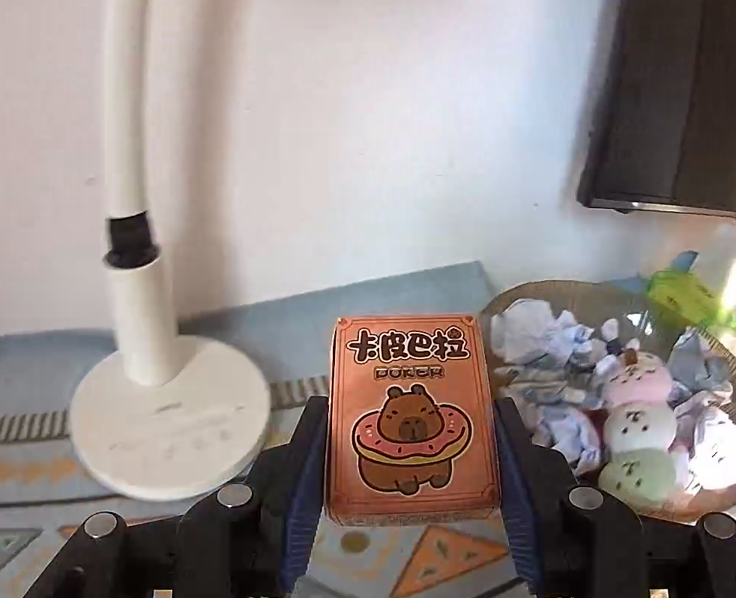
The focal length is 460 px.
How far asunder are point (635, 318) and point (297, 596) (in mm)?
387

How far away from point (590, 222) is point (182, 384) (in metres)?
0.491

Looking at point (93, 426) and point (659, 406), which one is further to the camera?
point (93, 426)

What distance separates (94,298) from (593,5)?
1.822 feet

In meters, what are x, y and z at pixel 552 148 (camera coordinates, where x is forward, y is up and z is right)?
(0.445, 0.160, 0.194)

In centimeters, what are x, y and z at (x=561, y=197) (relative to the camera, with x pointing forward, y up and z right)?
(48.5, 11.6, 22.0)

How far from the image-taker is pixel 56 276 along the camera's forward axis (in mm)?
330

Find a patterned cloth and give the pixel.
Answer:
(1, 510)

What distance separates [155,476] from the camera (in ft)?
0.846

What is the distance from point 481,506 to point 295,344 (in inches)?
12.79

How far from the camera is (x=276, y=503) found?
79 mm

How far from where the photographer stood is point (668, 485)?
0.213 meters

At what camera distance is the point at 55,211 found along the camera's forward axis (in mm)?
304

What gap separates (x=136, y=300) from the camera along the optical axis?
0.933ft

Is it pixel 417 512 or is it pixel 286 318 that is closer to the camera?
pixel 417 512

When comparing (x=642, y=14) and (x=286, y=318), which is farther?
(x=286, y=318)

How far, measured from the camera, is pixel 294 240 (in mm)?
401

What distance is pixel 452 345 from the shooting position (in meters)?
0.121
